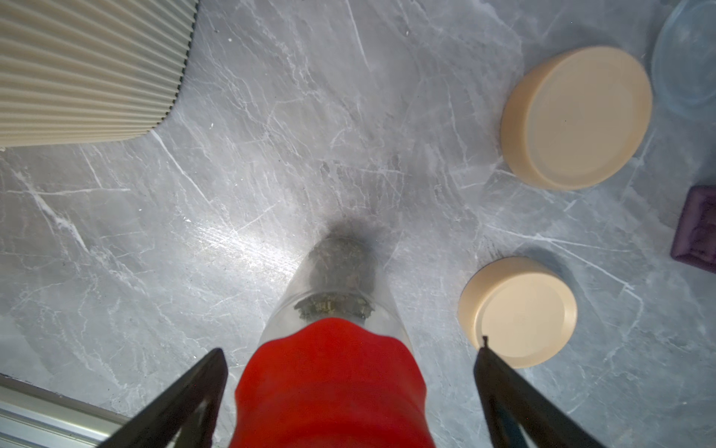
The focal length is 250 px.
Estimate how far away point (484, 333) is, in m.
0.195
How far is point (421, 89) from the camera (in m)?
0.171
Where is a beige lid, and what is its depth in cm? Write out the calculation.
Position in the image: (578, 108)
Endpoints: (560, 55), (593, 184)
Size in the image = sqrt((593 - 560)^2 + (184 - 55)^2) = 133 px
True size: about 8.1 cm
Depth = focal length * true size / size in the image = 250 * 8.1 / 133 = 15.2 cm
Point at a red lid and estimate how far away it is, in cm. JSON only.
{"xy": [332, 388], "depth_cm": 6.7}
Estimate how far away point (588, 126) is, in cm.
16.0
